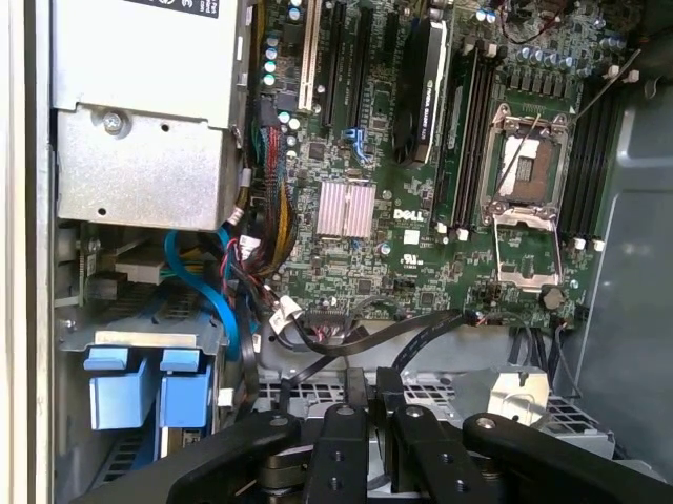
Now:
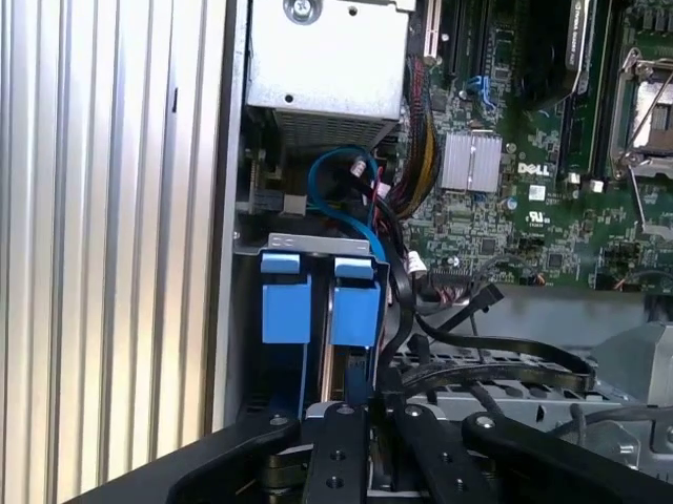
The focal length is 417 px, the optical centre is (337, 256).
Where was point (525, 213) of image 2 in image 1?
[399, 256]
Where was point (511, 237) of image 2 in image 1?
[386, 278]
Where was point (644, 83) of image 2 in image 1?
[511, 137]
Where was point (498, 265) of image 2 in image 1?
[374, 303]
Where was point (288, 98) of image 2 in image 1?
[101, 211]
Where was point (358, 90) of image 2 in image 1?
[172, 203]
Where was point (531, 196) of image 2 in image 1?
[406, 240]
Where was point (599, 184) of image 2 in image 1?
[465, 232]
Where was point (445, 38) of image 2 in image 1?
[321, 90]
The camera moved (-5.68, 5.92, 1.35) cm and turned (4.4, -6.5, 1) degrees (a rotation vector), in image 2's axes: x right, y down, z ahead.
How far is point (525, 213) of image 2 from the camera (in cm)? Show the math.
Match in image 1: (399, 256)
Lens distortion: small
Without the rotation = (399, 256) rotated by (-4.4, 6.5, -1) degrees = (449, 287)
Parallax in x = 449 - 525 = -76 px
Pixels from centre = 449 - 337 = 112 px
Depth = (focal length * move right - pixels from centre * move ahead) / parallax = (417 * (-5.68) - 112 * 1.35) / (-76) = (-2368.56 - 151.2) / (-76) = -2519.76 / (-76) = 33.2 cm
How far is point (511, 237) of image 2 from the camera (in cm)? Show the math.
Match in image 1: (386, 278)
Lens distortion: small
Without the rotation = (386, 278) rotated by (-4.4, 6.5, -1) degrees = (436, 310)
Parallax in x = 436 - 511 = -75 px
Pixels from centre = 436 - 337 = 99 px
Depth = (focal length * move right - pixels from centre * move ahead) / parallax = (417 * (-5.68) - 99 * 1.35) / (-75) = (-2368.56 - 133.65) / (-75) = -2502.21 / (-75) = 33.4 cm
